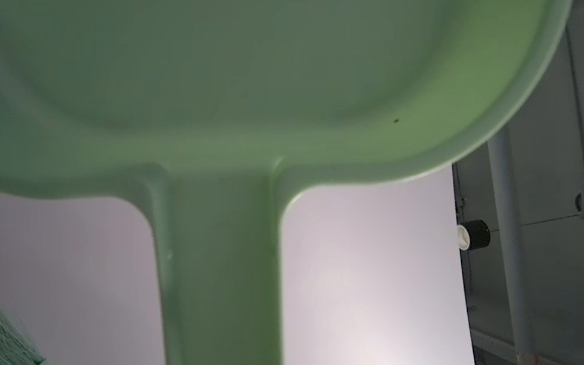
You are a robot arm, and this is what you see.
For this image, determine the depth of the point at (165, 248).
Roughly 3.4 inches
Tell me how far into the scene the point at (456, 348) sits, measured from the camera.
Roughly 35.8 inches
Estimate the distance between the camera and the point at (299, 269).
Roughly 32.7 inches
Is it more than 80 inches from the camera to the point at (405, 361)?
Nope
